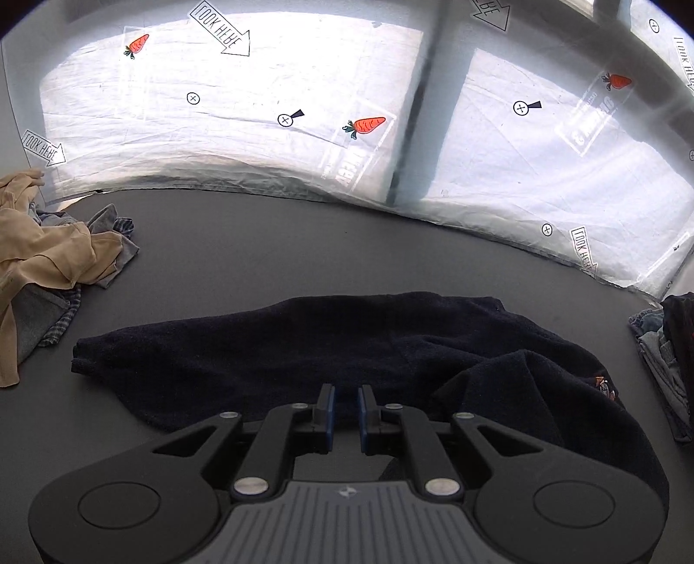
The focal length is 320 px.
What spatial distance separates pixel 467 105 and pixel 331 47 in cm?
23.9

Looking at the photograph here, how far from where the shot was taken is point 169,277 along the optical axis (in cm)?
43.4

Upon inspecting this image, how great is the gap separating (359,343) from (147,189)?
575 millimetres

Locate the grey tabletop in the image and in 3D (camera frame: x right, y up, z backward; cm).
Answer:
(268, 242), at (-12.4, 11.8, -50.8)

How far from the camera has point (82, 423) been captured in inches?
10.74

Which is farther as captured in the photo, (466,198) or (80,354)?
(466,198)

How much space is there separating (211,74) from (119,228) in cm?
31.6

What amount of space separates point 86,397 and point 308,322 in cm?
30.2

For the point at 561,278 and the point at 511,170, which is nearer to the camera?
the point at 511,170

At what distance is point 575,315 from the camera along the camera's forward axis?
526mm

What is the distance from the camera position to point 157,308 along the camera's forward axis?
1.298 ft

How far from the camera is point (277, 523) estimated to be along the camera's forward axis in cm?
5.0

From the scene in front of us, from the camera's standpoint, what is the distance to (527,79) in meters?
0.360

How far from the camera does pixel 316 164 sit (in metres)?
0.565

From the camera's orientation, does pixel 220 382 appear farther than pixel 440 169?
No

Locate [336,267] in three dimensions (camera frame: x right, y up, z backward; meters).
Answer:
(-0.014, 0.073, -0.493)

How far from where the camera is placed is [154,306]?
39.6 cm

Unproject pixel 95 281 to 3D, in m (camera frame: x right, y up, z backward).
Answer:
(-0.388, 0.053, -0.395)
